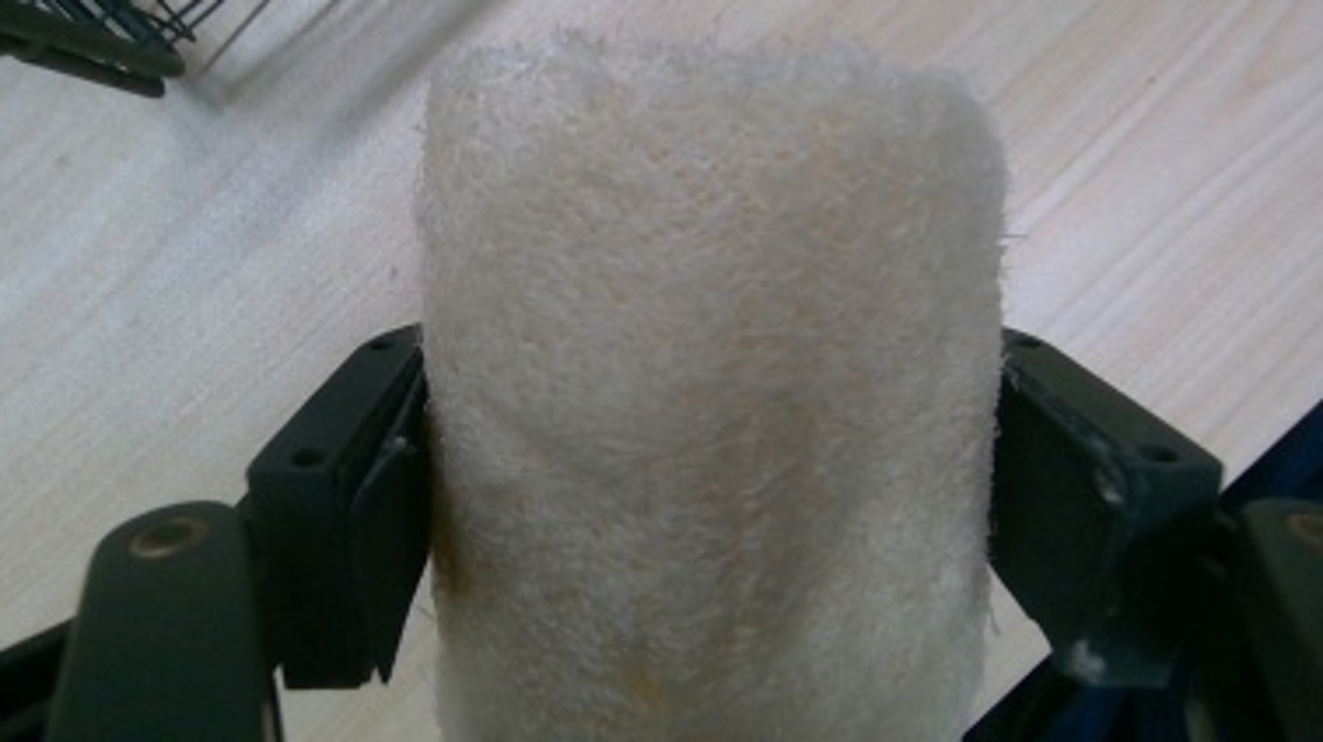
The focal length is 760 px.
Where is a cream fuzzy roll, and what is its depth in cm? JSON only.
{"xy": [715, 390], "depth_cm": 6.8}
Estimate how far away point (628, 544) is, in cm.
7.0
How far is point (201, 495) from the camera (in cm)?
13.7
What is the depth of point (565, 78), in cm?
6.6
